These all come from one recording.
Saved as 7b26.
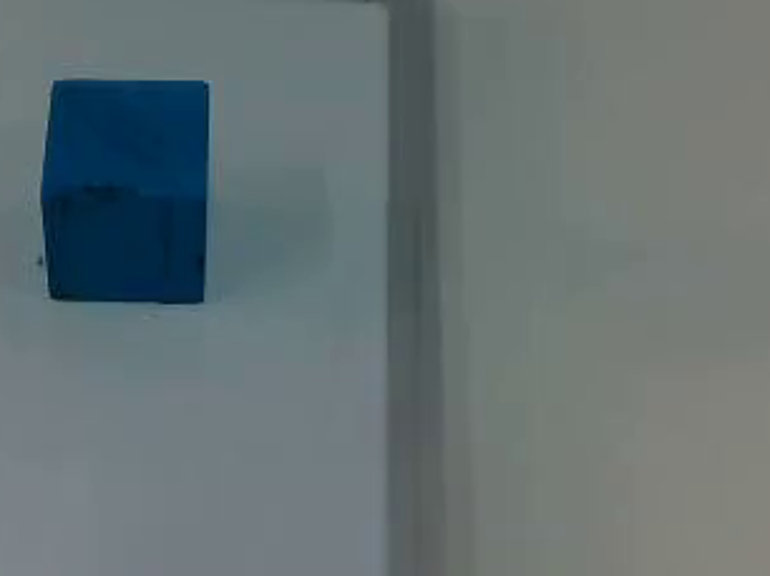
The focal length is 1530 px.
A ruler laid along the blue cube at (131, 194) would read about 6.7 centimeters.
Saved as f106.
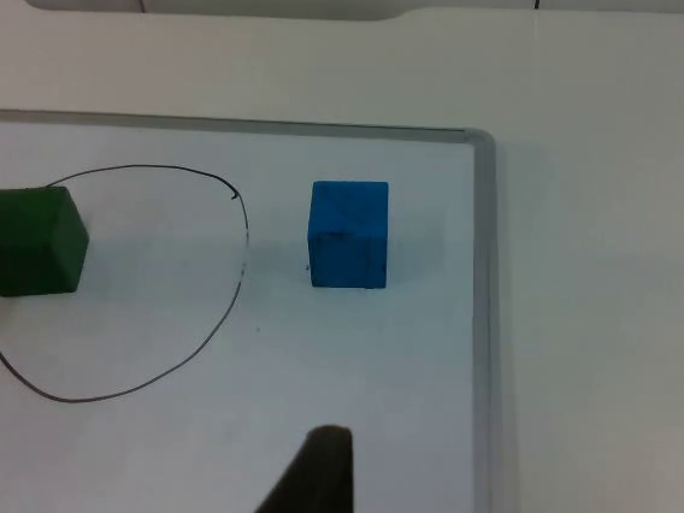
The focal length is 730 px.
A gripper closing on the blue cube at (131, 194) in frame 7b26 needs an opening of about 4.8 centimeters.
